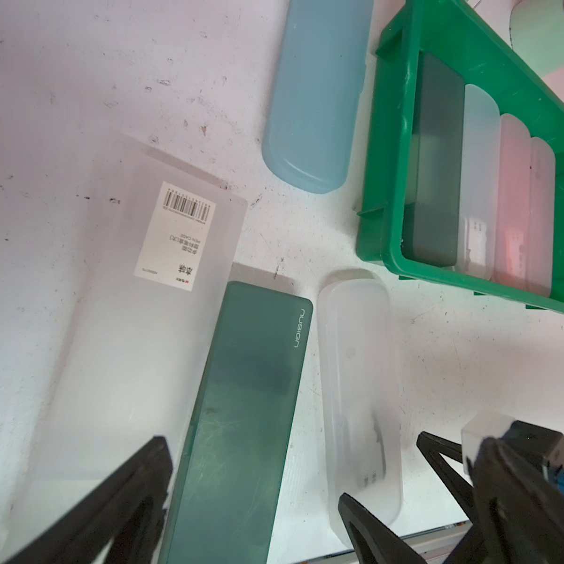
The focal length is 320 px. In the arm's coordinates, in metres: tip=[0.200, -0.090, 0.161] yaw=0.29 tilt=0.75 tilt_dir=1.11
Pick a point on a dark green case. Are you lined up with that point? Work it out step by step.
Dark green case: pixel (223, 502)
Going straight down, the gripper lands at: (212, 369)
Error right in the picture ≈ 0.009 m
Error up in the picture ≈ -0.082 m
Picture right, in the arm's axes = (cos(yaw), sin(yaw)) = (cos(0.29), sin(0.29)) = (0.958, 0.286)
Picture up, in the arm's axes = (-sin(yaw), cos(yaw)) = (-0.286, 0.958)
Move = error right · picture right + error up · picture up = 0.009 · (0.958, 0.286) + (-0.082) · (-0.286, 0.958) = (0.032, -0.076) m
Goal = tip + move = (0.200, -0.090) + (0.032, -0.076) = (0.232, -0.166) m
Distance to move = √(0.032² + (-0.076)²) = 0.082 m
Lined up (within 0.02 m)? 0.082 ≥ 0.02, so no
